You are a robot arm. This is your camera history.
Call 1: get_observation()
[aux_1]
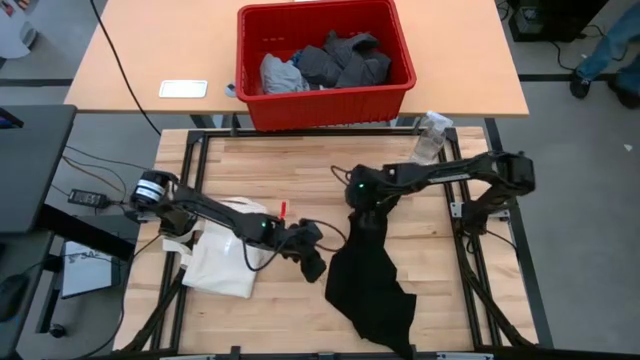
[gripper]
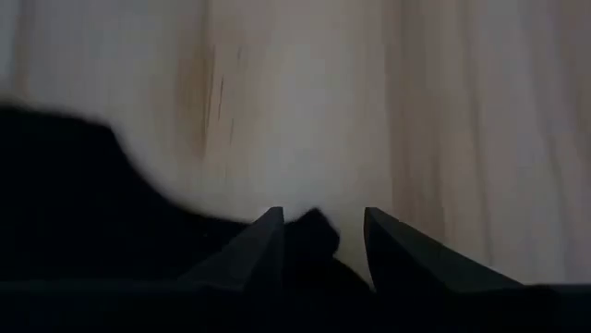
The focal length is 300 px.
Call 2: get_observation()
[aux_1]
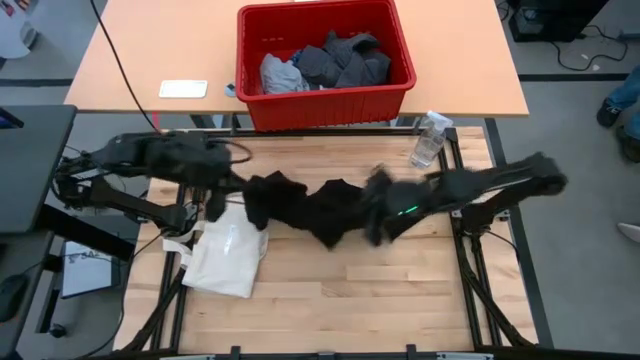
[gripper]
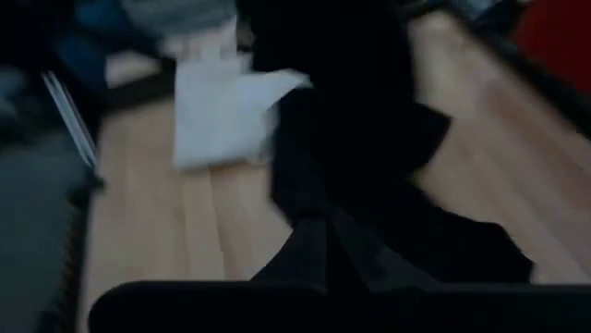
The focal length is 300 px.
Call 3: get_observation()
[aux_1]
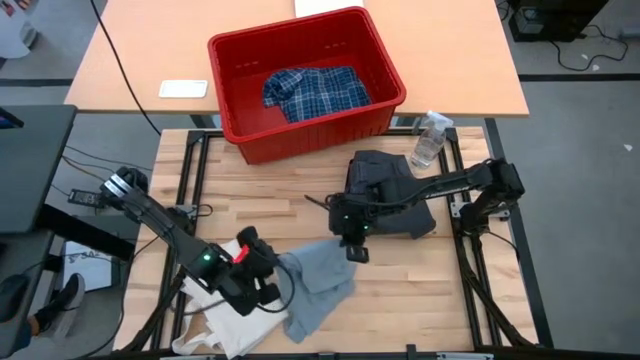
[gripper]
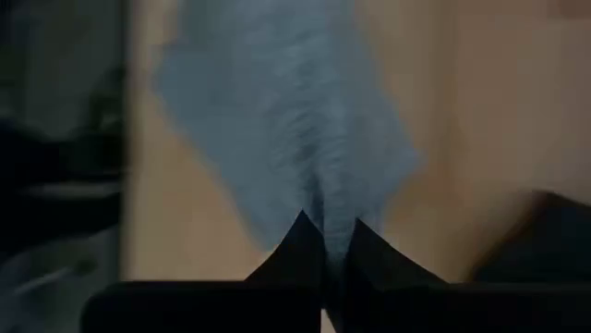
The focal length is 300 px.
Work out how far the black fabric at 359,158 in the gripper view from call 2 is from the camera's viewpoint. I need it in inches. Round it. 9
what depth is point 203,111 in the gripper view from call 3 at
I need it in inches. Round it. 12
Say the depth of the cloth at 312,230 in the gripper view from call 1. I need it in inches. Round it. 7
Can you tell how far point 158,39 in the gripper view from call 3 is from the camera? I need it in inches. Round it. 14
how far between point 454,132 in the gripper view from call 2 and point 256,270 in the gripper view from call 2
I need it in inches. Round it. 14
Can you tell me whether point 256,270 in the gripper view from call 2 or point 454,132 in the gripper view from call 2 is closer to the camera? point 256,270 in the gripper view from call 2
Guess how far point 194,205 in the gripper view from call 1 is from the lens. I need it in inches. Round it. 7
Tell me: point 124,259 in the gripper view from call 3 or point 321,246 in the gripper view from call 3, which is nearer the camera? point 321,246 in the gripper view from call 3
